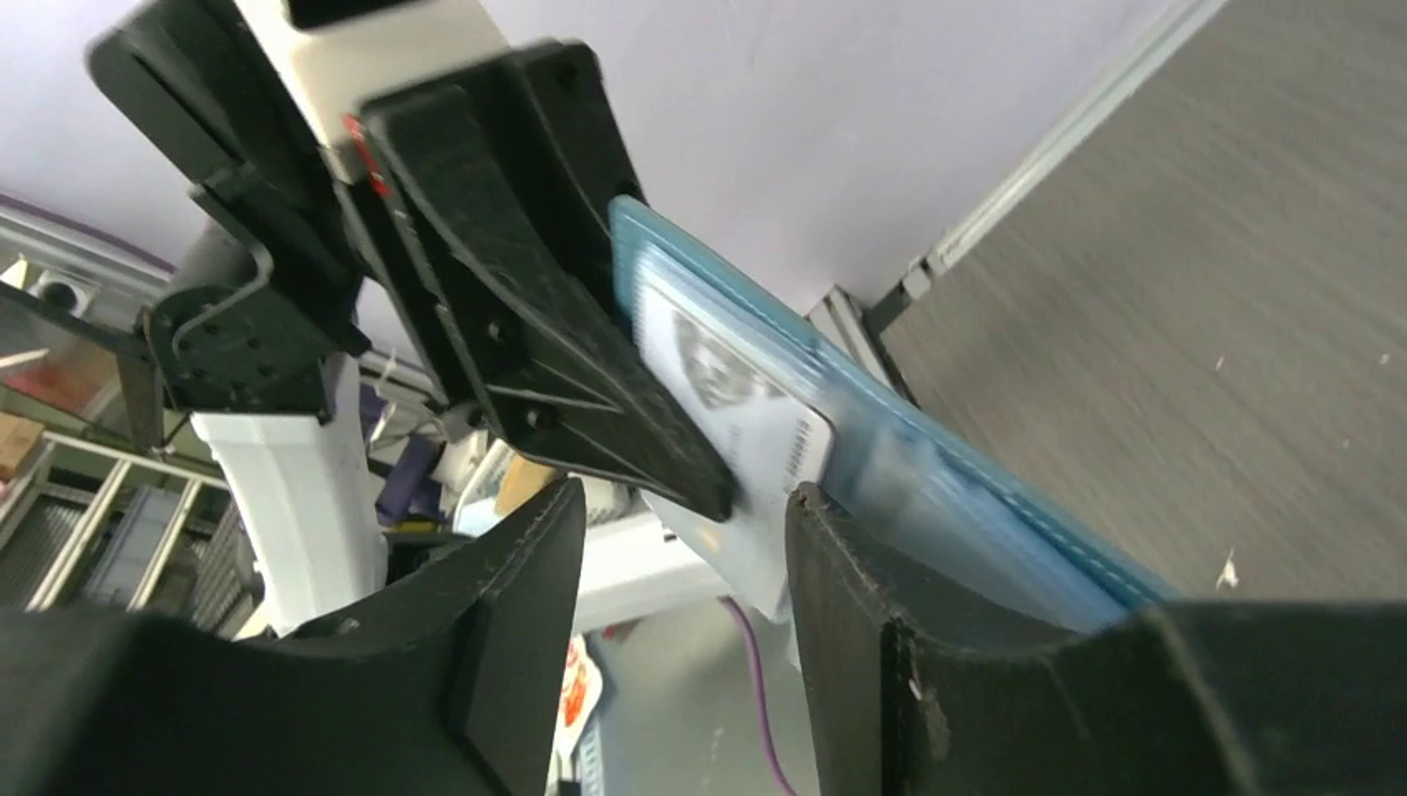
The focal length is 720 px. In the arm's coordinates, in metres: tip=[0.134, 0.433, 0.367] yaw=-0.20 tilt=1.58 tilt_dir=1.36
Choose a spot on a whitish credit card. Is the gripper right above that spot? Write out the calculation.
Whitish credit card: at (769, 435)
Where the gripper would land: (1289, 768)
Offset right in the image ≈ 0.015 m (measured parallel to the ground, though from here the point appears left of the landing spot)
Offset up in the image ≈ 0.012 m
Image right, in the arm's axes = (cos(yaw), sin(yaw)) = (cos(-0.20), sin(-0.20)) = (0.980, -0.199)
Image up, in the arm's axes = (-sin(yaw), cos(yaw)) = (0.199, 0.980)
Move = offset right * image right + offset up * image up = 0.015 * (0.980, -0.199) + 0.012 * (0.199, 0.980) = (0.017, 0.009) m
Target = tip + move = (0.134, 0.433) + (0.017, 0.009) = (0.151, 0.442) m
Distance to move = sqrt(0.017^2 + 0.009^2) = 0.019 m
Lined up (within 0.02 m)? 0.019 < 0.02, so yes
